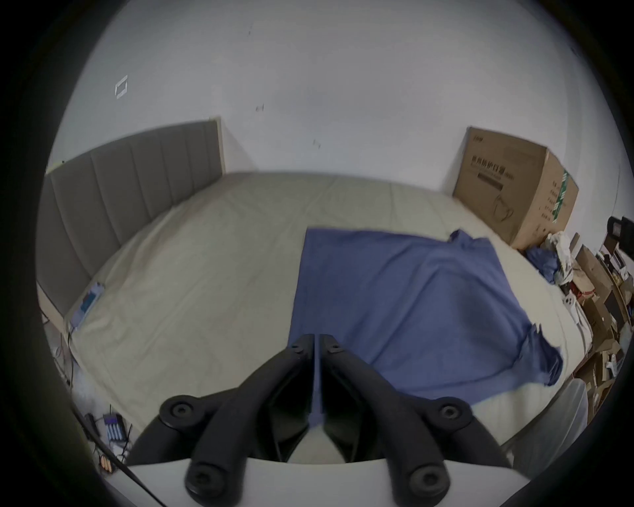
In this image, the depth of the blue shirt at pixel (394, 301) is roughly 0.306 m.
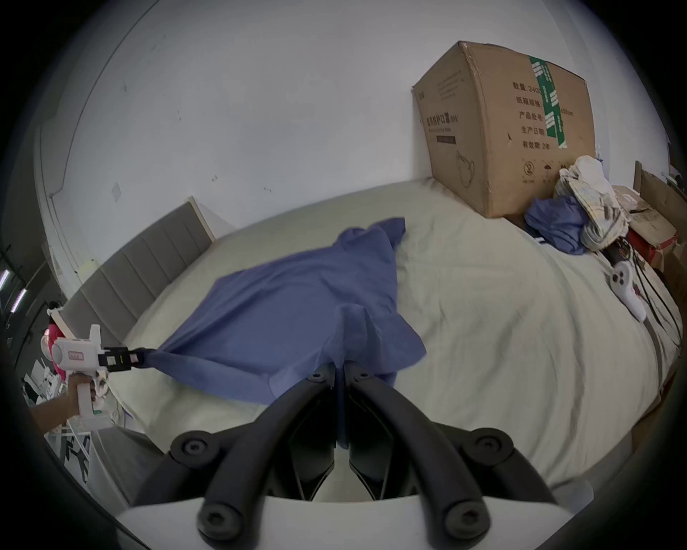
In this image, the depth of the spot at pixel (314, 253) is roughly 0.507 m.
